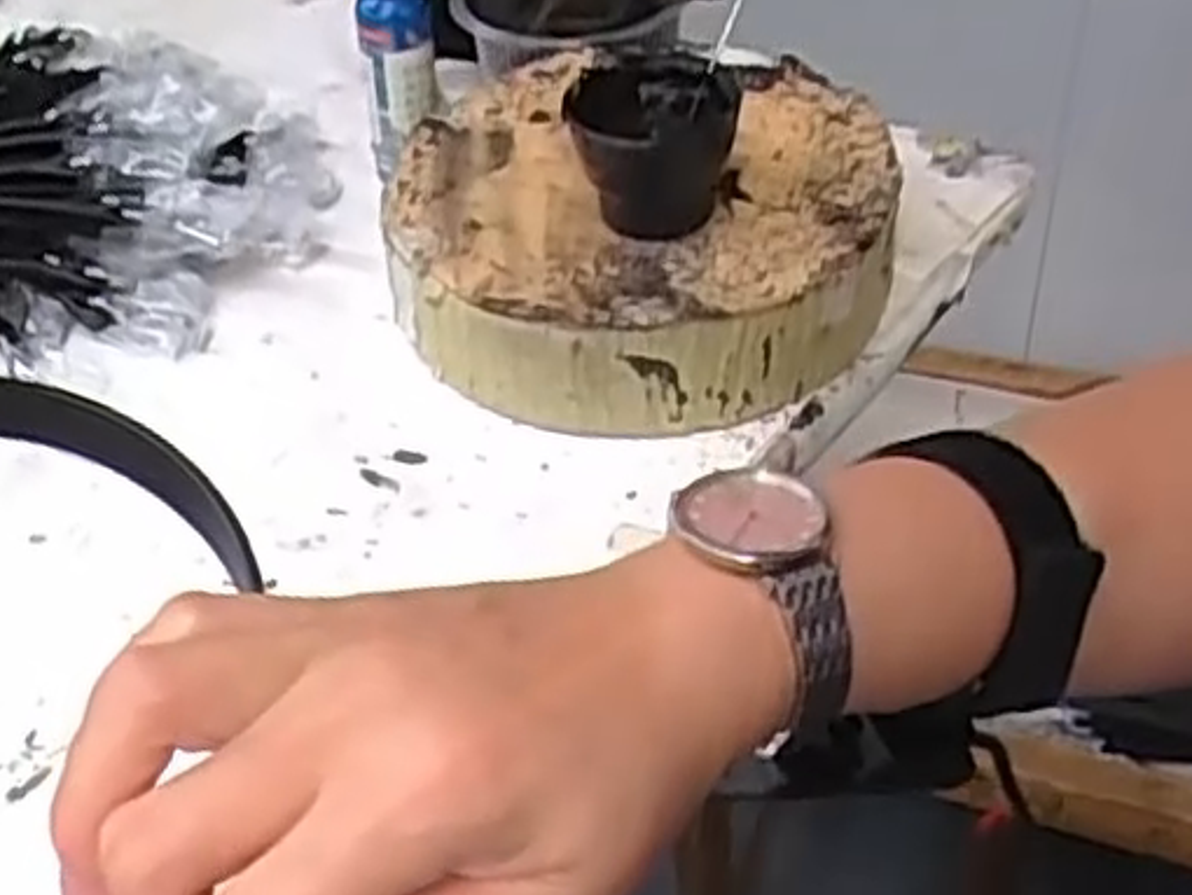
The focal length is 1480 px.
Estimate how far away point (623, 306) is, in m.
0.566
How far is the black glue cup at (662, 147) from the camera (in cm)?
55.6
